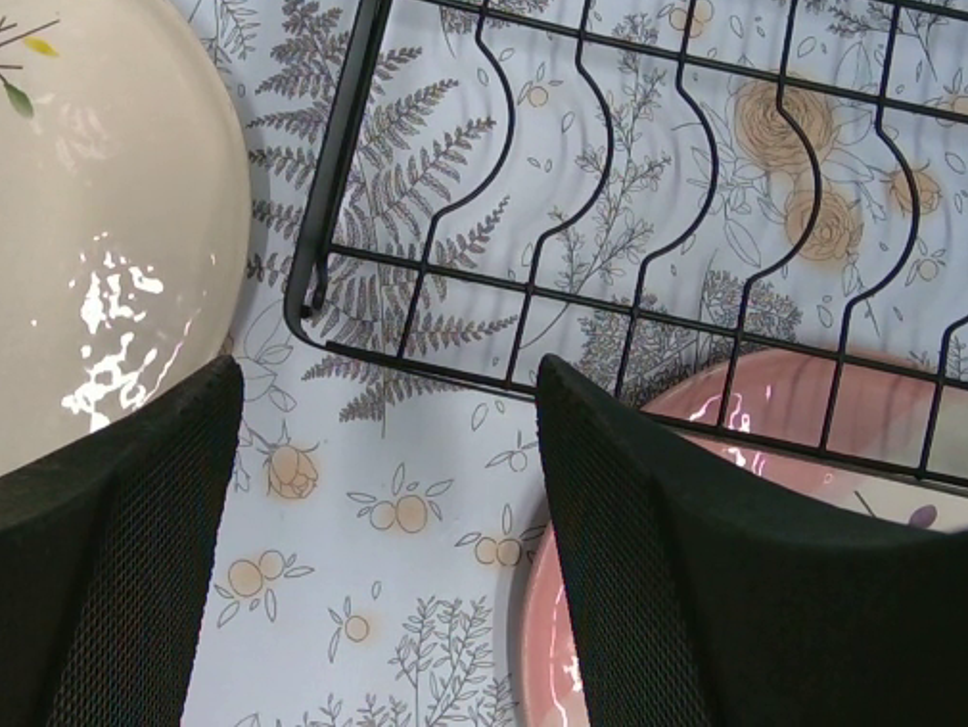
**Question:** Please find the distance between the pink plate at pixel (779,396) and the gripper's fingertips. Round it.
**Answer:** I'd put it at 17 cm.

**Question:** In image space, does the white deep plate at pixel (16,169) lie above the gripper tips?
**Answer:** Yes.

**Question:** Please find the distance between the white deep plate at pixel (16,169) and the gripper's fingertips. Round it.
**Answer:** I'd put it at 18 cm.

